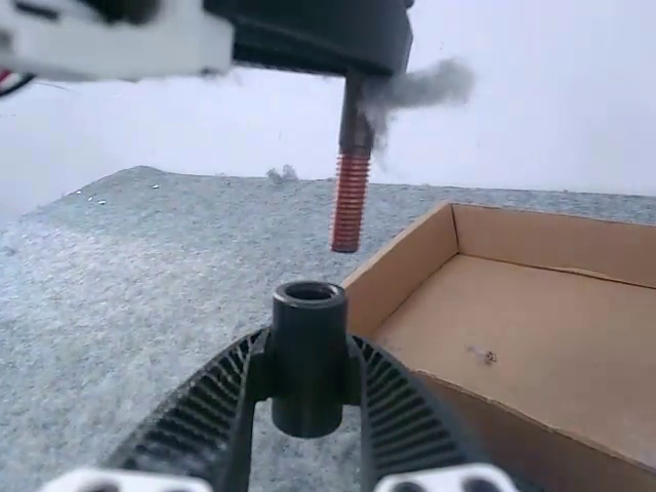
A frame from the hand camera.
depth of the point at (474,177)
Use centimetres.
42.0 centimetres
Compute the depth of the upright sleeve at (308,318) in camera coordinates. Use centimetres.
11.1 centimetres
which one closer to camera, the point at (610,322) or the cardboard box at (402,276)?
the point at (610,322)
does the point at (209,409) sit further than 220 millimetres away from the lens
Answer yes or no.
no
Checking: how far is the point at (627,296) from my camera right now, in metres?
0.258 metres
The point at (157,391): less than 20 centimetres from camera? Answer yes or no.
no
